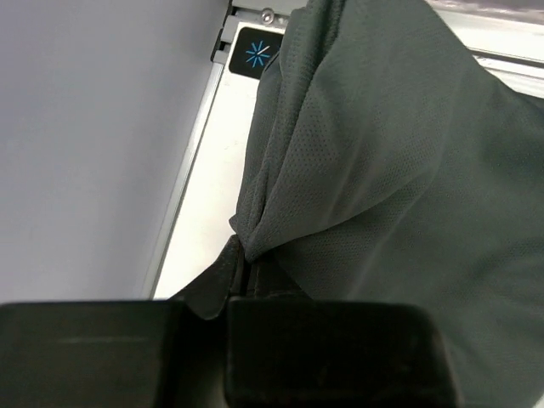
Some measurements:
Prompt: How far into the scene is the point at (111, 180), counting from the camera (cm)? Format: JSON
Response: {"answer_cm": 26.0}

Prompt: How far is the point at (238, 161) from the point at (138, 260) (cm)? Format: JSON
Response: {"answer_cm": 13.1}

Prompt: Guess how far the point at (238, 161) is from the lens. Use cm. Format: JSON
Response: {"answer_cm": 25.0}

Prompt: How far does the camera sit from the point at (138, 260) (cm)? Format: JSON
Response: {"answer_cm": 29.5}

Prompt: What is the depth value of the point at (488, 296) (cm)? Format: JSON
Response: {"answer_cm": 18.1}

